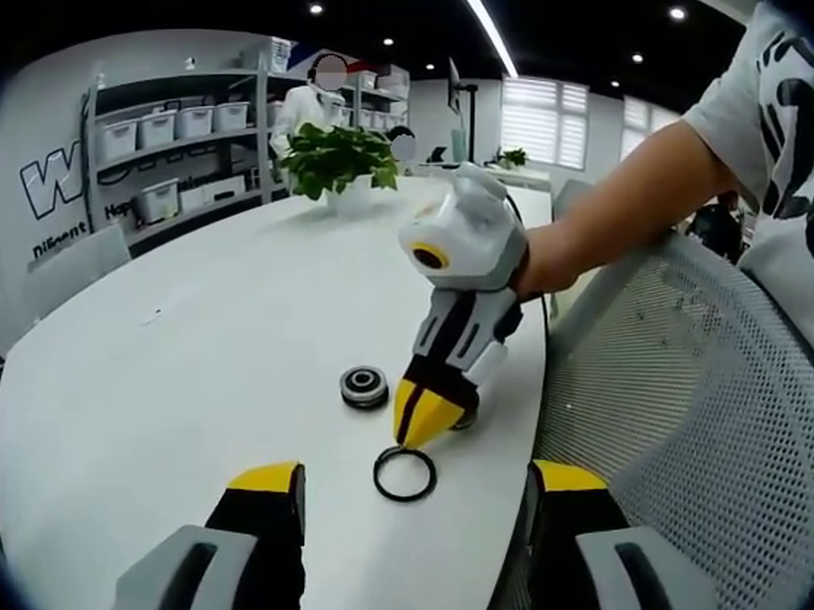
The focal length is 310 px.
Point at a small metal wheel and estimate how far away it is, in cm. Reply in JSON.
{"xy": [363, 385], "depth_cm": 25.9}
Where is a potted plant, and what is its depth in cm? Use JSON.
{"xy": [340, 160], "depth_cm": 76.0}
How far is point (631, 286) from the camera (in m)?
0.272
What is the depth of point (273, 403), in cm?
25.7
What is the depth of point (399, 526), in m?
0.173
